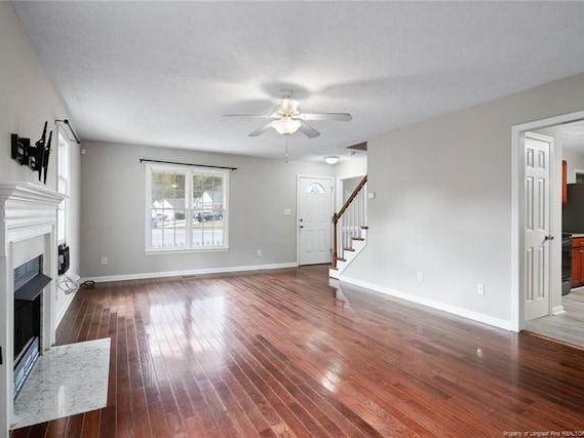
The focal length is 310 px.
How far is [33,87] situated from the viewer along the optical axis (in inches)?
98.4

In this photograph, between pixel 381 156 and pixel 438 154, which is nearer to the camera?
pixel 438 154

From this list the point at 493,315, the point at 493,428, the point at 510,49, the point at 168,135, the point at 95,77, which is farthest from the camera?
the point at 168,135

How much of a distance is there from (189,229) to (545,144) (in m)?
5.83

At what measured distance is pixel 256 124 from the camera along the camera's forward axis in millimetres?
4568

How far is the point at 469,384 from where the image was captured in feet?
7.66

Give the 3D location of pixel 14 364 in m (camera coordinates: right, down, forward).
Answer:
(-1.92, 1.01, 2.13)

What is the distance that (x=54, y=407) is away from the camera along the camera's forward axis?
200 centimetres

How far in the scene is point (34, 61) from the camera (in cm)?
251

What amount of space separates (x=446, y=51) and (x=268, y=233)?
5.28 meters

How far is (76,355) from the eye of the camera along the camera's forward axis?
272 cm

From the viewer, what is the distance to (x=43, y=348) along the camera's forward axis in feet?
8.98

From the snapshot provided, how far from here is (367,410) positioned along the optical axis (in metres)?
2.00

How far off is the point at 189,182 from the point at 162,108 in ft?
8.47

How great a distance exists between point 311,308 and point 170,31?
11.1 feet

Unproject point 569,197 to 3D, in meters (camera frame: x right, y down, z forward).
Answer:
(5.06, -0.39, 5.87)

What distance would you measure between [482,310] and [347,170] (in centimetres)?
466

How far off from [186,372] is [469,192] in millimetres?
3661

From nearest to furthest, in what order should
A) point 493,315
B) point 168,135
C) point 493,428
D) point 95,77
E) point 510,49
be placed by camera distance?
point 493,428 → point 510,49 → point 95,77 → point 493,315 → point 168,135

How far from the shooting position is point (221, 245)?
671cm

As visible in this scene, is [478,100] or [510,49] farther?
[478,100]

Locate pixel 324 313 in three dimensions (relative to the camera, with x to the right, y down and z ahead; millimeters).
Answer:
(408, 1192, 3975)

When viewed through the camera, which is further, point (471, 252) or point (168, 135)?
point (168, 135)
